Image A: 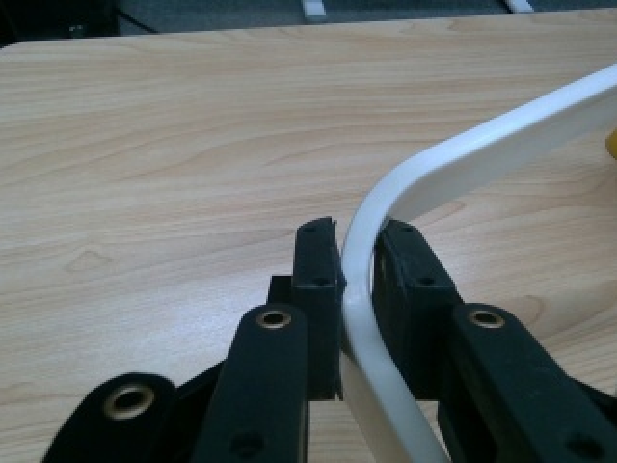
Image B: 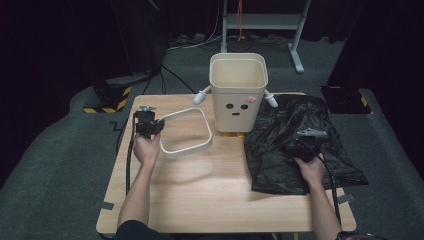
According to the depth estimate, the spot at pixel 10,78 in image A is 26.7 cm from the camera.
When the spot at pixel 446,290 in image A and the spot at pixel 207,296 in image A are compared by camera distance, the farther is the spot at pixel 207,296 in image A.
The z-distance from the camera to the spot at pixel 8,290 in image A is 19.5 cm.
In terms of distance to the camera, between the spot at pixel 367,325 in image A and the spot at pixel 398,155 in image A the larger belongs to the spot at pixel 398,155 in image A.
